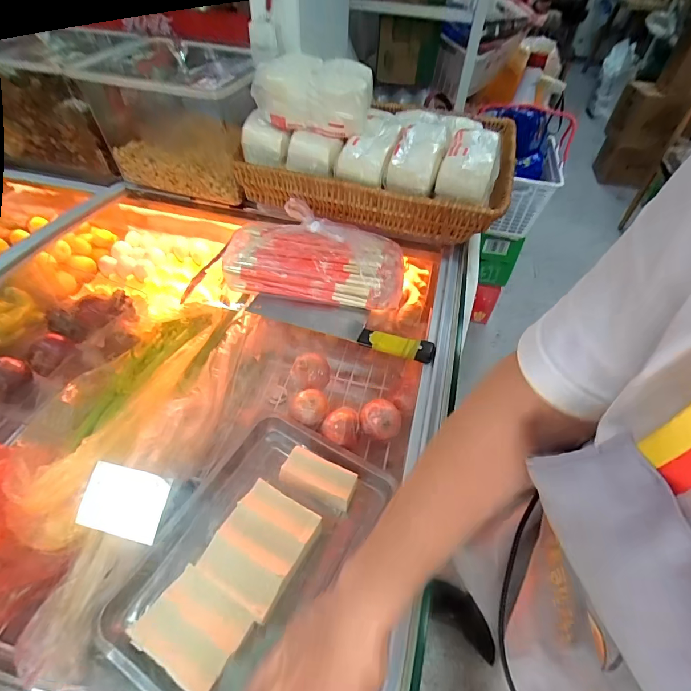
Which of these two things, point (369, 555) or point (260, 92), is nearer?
point (369, 555)

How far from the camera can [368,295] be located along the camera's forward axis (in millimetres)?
545

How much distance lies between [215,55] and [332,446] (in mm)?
666

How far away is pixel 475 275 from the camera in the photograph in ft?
1.990

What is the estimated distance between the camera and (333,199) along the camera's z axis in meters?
0.584

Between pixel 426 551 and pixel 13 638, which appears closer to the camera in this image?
pixel 426 551

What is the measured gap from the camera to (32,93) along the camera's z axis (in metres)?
0.701

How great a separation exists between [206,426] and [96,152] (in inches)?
22.30

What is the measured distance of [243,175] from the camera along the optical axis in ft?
1.972

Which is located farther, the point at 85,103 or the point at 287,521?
the point at 85,103

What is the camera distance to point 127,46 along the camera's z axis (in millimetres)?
676

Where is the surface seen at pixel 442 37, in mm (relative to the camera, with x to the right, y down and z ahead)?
(191, -609, 761)

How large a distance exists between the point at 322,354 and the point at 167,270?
0.431 meters

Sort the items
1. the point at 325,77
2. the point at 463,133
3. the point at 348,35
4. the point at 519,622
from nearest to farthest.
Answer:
the point at 519,622 < the point at 325,77 < the point at 463,133 < the point at 348,35

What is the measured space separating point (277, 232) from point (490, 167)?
1.035 feet

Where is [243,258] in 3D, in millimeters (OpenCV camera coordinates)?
(-153, -131, 579)

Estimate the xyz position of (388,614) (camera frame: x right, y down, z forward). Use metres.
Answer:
(0.031, 0.195, 0.278)

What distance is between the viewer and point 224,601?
0.504 meters

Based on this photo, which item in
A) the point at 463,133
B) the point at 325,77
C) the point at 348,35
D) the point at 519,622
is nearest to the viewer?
the point at 519,622

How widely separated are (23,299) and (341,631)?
3.160 ft

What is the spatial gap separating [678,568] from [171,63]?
2.839 feet

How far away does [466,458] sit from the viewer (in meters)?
0.283

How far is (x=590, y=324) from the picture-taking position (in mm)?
219
